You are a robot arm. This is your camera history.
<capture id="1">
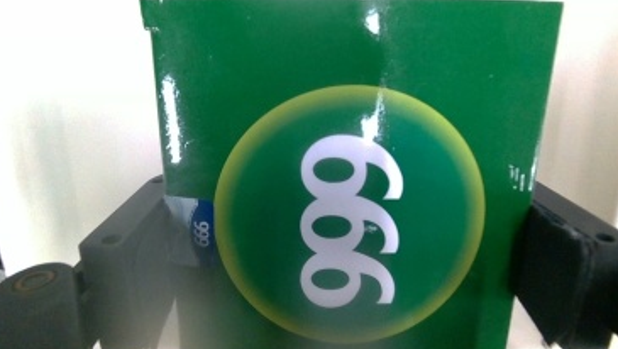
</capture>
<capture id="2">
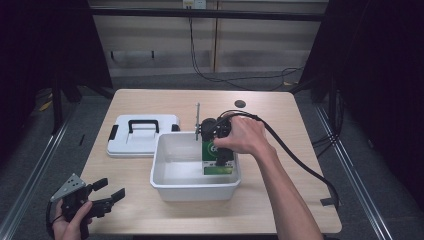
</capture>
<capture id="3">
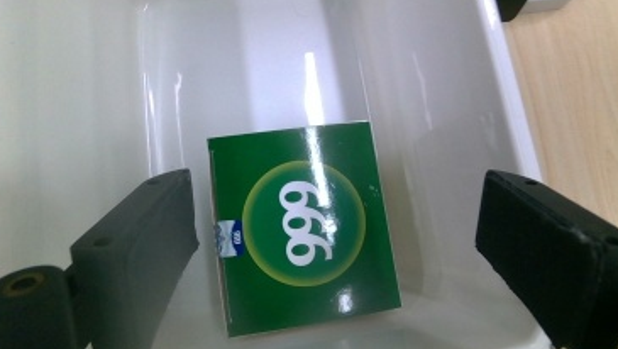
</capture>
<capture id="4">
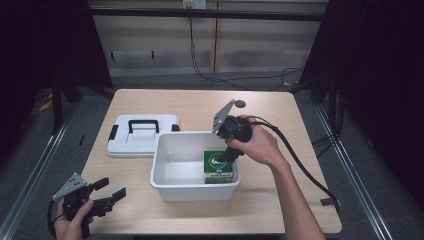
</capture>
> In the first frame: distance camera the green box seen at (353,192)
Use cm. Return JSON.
{"answer_cm": 7.4}
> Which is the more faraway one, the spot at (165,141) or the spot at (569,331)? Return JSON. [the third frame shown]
{"answer": "spot at (165,141)"}
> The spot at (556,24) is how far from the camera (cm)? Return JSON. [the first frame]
{"answer_cm": 6.6}
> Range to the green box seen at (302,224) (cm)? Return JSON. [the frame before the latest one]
{"answer_cm": 16.3}
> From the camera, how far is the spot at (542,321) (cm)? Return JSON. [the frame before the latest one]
{"answer_cm": 8.0}
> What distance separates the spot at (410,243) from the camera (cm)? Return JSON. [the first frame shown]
{"answer_cm": 7.6}
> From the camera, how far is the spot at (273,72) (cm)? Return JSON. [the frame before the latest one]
{"answer_cm": 25.3}
